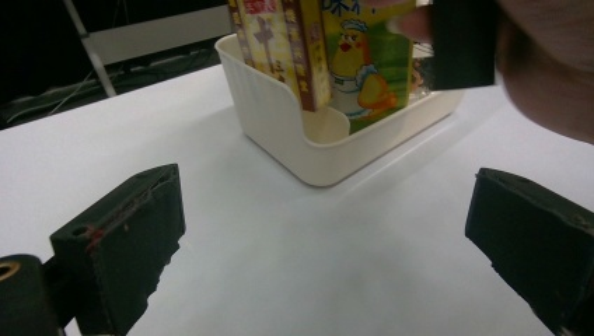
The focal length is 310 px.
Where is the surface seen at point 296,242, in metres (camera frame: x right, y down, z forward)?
(-0.001, 0.052, 0.213)

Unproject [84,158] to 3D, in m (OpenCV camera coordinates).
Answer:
(-0.205, -0.009, 0.291)

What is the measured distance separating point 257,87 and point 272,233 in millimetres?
108

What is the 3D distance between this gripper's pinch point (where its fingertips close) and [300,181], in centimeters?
14.6

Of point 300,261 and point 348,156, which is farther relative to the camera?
point 348,156

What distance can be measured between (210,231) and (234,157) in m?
0.086

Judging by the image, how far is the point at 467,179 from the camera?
0.837ft

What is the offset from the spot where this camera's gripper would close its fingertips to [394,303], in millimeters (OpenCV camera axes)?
(48, 72, 65)

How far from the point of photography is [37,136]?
32.2 cm

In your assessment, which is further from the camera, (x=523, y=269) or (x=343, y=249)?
(x=343, y=249)

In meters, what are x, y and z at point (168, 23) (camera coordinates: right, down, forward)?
(-0.656, -0.744, 1.545)

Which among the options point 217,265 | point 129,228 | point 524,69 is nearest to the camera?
point 129,228

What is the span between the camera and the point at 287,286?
18.9 cm

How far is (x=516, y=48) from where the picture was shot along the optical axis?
0.104 m

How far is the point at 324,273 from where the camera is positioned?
0.195 metres

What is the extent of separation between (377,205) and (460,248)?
0.207ft

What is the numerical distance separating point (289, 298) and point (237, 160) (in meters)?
0.142

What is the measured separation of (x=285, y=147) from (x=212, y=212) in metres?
0.076

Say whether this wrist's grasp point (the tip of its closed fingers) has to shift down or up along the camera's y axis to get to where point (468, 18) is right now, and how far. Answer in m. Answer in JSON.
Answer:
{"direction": "up", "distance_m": 0.060}

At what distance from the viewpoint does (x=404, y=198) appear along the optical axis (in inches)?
9.53

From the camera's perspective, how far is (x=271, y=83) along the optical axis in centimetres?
20.5

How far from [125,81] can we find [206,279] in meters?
2.014

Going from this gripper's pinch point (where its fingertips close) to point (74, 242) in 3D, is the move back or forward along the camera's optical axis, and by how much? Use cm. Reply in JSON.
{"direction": "back", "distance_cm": 5.7}

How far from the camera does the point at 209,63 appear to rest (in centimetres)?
203.0

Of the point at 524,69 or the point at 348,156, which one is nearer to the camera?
the point at 524,69

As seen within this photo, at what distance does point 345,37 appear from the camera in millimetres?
220

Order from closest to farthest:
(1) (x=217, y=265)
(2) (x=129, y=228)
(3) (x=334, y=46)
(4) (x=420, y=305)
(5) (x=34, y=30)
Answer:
(2) (x=129, y=228) → (4) (x=420, y=305) → (1) (x=217, y=265) → (3) (x=334, y=46) → (5) (x=34, y=30)
